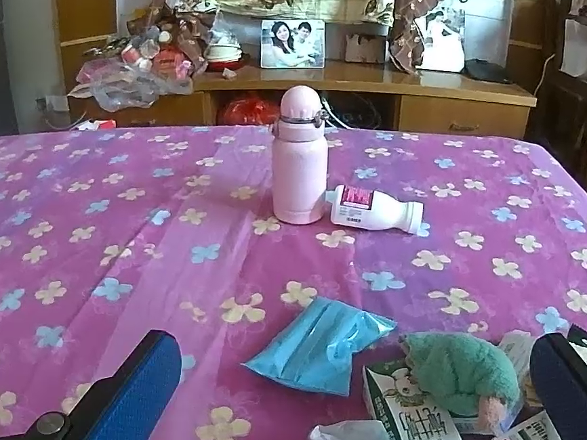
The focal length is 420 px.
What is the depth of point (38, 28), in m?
1.427
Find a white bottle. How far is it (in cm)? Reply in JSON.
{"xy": [375, 214], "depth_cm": 49.7}
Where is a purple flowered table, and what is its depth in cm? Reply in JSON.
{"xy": [22, 242], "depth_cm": 44.1}
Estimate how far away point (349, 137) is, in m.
0.806
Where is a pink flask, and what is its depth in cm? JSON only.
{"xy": [298, 167], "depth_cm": 48.4}
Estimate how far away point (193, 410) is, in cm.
28.5
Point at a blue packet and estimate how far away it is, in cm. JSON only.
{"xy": [317, 354], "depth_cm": 31.4}
